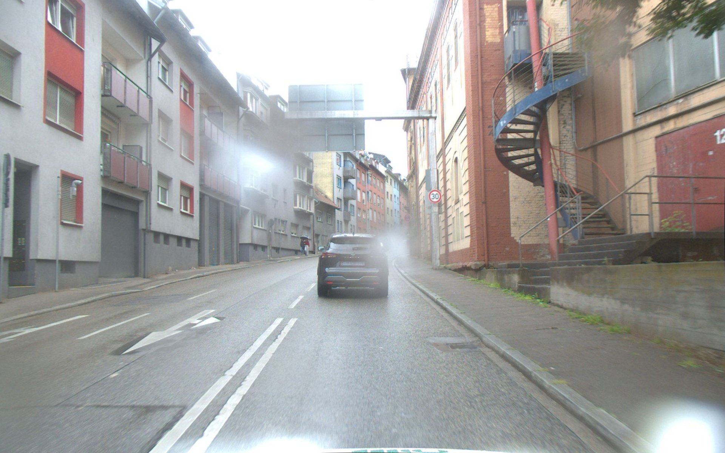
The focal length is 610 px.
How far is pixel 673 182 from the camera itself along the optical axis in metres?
15.4

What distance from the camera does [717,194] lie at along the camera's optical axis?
14.0m

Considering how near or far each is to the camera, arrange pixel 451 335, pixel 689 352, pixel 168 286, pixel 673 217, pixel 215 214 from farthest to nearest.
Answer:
1. pixel 215 214
2. pixel 168 286
3. pixel 673 217
4. pixel 451 335
5. pixel 689 352

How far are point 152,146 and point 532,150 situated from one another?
16.6m

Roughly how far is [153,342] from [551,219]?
38.0 feet

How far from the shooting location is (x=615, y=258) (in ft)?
42.7

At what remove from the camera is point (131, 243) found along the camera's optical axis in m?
24.8

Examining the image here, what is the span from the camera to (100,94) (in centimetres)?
2119

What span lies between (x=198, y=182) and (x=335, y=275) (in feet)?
69.6

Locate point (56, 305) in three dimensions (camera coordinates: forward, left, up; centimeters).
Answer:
(1515, 776, -197)

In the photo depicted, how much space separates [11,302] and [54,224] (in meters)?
3.00

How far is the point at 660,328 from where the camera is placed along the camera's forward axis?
25.3 ft

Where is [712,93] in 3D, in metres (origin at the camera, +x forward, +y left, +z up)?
(14.19, -8.01, 2.87)

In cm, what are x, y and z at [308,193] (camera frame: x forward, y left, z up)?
(6438, 629, 298)

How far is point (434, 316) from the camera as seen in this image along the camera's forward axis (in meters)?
12.7

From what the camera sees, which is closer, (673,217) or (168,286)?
(673,217)

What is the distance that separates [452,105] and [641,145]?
9.25m

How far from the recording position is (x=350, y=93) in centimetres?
2813

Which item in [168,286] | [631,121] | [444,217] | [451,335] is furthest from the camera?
[444,217]

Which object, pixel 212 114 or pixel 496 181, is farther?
pixel 212 114

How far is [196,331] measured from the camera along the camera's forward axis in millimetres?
10361

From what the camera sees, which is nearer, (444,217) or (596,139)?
(596,139)

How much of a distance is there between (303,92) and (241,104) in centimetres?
1452
